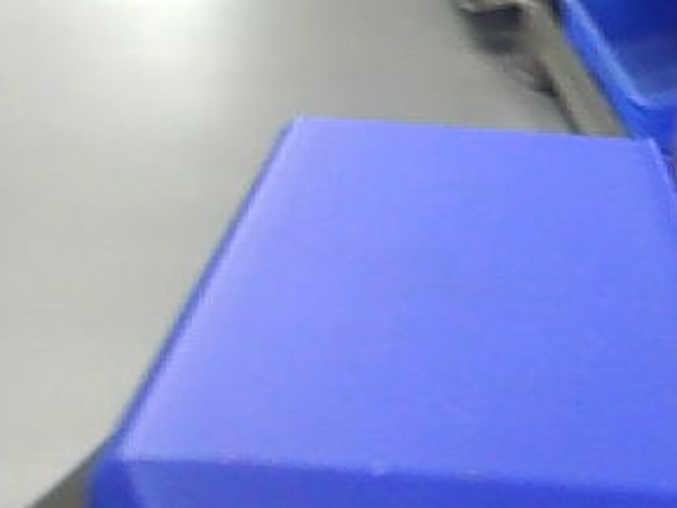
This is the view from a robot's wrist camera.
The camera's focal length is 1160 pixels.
What is the direct line distance between the point at (x=462, y=45) and the point at (x=387, y=261), in cm? Leave out the unit. Answer: 225.6
Find the blue block and give the pixel. Answer: (x=460, y=345)
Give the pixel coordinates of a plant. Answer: Can't see any plant
